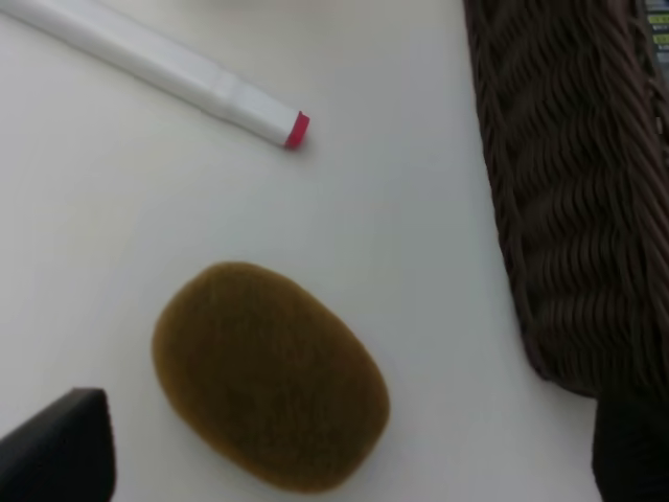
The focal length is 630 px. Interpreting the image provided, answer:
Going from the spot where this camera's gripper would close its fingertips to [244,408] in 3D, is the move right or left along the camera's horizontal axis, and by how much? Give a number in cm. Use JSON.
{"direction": "left", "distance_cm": 2.9}

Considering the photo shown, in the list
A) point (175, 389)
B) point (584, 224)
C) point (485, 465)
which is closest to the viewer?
point (175, 389)

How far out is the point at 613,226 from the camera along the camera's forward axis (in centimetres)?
19.8

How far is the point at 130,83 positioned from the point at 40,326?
0.088 m

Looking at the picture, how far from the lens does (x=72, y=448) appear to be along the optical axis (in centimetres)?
10.3

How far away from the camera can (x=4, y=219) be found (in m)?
0.202

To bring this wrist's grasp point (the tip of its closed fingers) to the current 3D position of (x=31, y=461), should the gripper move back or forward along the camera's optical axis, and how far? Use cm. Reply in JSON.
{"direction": "back", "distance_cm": 2.9}

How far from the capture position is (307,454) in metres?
0.186

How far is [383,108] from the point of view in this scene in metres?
0.262

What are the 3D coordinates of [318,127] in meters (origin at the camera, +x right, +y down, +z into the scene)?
(-0.007, -0.049, 0.250)

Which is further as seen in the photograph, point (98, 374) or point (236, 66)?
point (236, 66)

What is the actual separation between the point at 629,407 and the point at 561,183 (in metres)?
0.129

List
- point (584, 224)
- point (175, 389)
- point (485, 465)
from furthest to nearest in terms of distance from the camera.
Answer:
1. point (485, 465)
2. point (584, 224)
3. point (175, 389)

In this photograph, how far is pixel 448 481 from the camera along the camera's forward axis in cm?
24.2

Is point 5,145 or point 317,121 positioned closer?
point 5,145

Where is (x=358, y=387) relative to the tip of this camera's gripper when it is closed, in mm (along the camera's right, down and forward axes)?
(4, 12, 76)

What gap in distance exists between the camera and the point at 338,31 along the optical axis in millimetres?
262

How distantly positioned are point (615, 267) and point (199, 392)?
13.1 cm

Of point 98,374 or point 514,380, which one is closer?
point 98,374

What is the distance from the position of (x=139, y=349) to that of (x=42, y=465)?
11.7 centimetres

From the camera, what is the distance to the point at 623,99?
19.2cm

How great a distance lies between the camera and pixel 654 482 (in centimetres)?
9.9

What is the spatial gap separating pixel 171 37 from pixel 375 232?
105 millimetres

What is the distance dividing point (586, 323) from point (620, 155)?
0.183ft

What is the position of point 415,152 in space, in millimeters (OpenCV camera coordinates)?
(32, -41, 264)

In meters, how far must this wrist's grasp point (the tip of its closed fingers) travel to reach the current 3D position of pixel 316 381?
0.071

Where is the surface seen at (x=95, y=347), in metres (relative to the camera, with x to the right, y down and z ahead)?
(-0.077, 0.030, 0.205)
